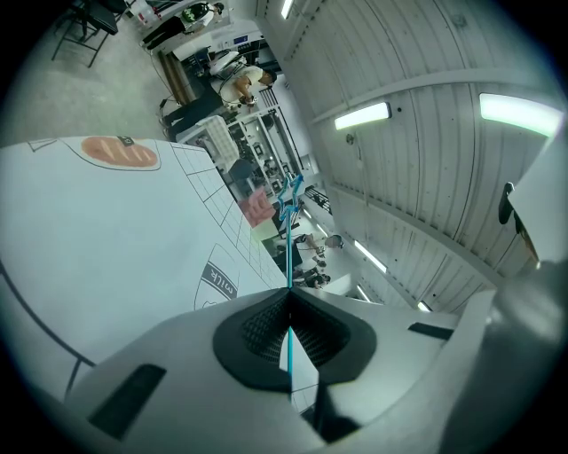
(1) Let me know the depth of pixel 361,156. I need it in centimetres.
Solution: Its depth is about 231.7 cm.
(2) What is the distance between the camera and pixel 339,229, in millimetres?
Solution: I'd estimate 4740 mm.
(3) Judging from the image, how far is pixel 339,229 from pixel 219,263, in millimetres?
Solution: Roughly 4961 mm in a straight line.
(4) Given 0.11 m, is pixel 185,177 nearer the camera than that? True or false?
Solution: false
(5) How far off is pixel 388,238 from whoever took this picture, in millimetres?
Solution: It's roughly 2675 mm from the lens.
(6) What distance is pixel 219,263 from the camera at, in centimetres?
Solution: The camera is 24.6 cm from pixel 219,263.
